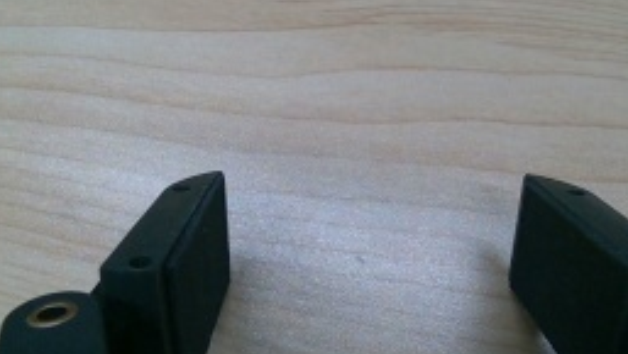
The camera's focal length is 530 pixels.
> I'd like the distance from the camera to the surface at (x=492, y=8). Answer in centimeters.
It's 15.2 centimeters away.
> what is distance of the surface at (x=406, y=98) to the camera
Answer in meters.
About 0.137 meters from the camera.
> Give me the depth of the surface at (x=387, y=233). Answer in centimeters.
The camera is 11.9 centimeters from the surface at (x=387, y=233).
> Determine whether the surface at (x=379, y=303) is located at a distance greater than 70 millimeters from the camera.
Yes.
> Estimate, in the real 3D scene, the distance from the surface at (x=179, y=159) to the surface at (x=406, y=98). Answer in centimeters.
Roughly 5.9 centimeters in a straight line.
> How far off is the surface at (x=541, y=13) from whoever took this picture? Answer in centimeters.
The camera is 15.2 centimeters from the surface at (x=541, y=13).
